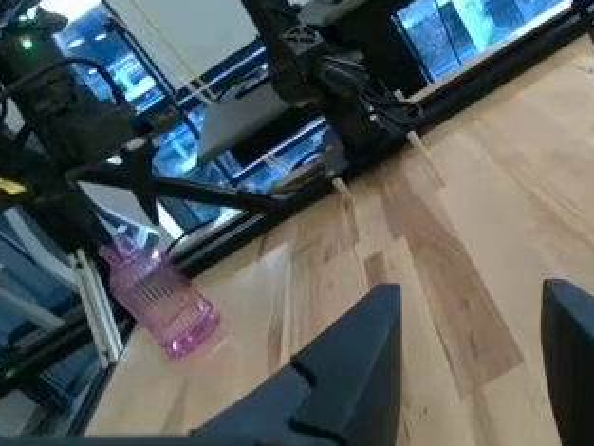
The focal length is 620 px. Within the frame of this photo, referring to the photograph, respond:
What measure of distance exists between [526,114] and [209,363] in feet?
1.309

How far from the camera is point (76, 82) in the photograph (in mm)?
581

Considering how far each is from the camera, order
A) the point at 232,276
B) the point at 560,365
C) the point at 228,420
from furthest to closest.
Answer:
the point at 232,276 → the point at 560,365 → the point at 228,420

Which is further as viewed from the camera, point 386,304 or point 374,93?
point 374,93

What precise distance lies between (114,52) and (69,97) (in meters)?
3.365

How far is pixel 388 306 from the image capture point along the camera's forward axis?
91 millimetres

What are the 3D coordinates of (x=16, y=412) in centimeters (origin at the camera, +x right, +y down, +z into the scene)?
(-130.1, 89.8, 324.1)

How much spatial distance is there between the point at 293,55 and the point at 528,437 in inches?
20.37

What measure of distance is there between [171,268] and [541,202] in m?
0.368

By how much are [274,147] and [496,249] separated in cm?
75.8

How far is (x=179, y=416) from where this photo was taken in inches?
21.58

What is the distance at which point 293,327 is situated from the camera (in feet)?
1.809

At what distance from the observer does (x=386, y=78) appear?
44.73 inches

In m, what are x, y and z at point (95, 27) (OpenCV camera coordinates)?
(-1.106, -1.109, 3.689)

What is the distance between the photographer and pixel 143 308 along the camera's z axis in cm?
63.7

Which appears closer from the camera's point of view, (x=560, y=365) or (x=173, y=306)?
(x=560, y=365)

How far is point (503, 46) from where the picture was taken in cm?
75.6

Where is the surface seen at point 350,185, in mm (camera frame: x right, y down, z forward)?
(69, -47, 763)

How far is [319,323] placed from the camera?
52.5 centimetres

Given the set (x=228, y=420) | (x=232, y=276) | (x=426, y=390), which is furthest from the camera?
(x=232, y=276)

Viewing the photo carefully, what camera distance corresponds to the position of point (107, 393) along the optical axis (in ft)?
2.265

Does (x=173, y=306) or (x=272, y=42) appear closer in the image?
(x=173, y=306)

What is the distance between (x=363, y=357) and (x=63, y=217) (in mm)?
785
